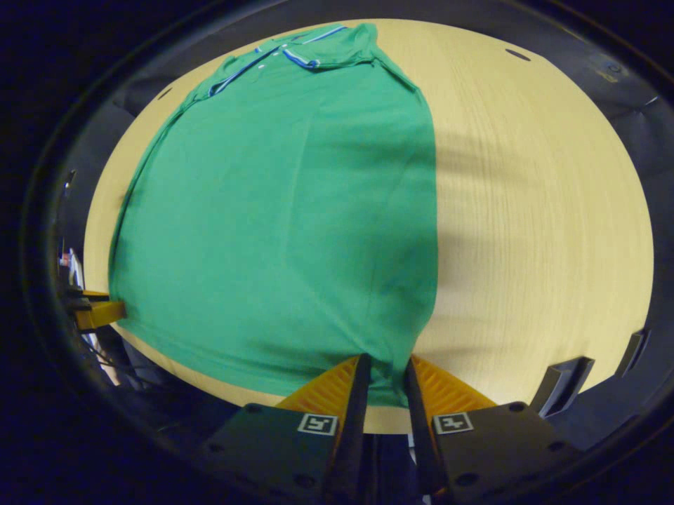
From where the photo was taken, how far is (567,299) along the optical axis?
0.328 ft

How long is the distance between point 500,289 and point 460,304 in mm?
30

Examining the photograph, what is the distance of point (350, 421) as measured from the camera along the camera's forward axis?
0.064m

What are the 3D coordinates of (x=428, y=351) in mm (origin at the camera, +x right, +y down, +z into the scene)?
(56, 73, 123)

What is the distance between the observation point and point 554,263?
10.7 cm

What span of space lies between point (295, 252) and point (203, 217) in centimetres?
9.3

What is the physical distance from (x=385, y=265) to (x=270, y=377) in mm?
129

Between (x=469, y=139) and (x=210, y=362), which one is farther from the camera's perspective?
(x=210, y=362)

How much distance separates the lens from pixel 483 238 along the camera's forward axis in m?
0.122

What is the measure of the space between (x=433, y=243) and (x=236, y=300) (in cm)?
14.3

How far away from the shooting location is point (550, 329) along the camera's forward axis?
102 millimetres

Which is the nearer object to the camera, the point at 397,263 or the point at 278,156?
the point at 397,263

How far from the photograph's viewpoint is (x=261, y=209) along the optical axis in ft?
0.497

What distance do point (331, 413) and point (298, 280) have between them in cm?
9.2

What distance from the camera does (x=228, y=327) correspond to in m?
0.151

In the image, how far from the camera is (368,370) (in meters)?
0.113

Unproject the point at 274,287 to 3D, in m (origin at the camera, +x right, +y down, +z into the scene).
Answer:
(-0.043, 0.026, 0.146)

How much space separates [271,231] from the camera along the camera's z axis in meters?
0.149

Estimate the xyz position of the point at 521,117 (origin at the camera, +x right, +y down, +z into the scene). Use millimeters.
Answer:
(164, -154, 120)

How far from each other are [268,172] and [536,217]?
20.3cm

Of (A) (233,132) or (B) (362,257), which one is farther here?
(A) (233,132)
